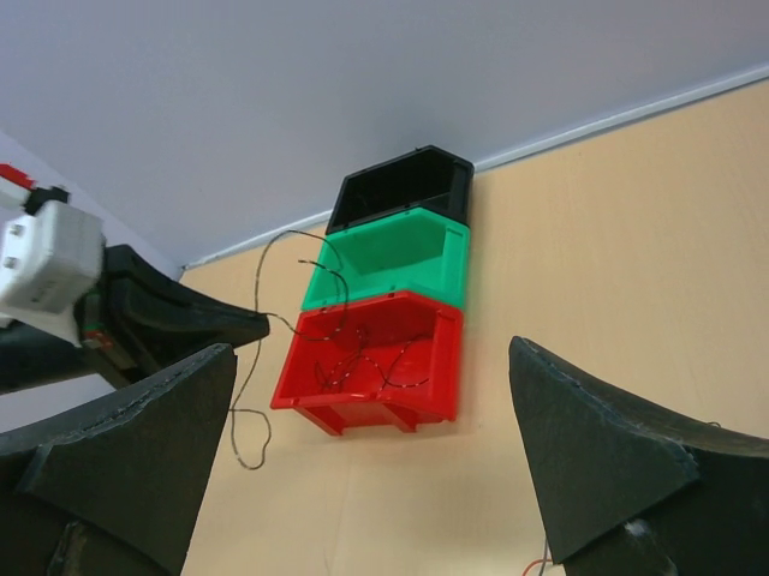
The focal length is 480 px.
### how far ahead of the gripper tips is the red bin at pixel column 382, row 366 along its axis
That'd be 19.6cm.

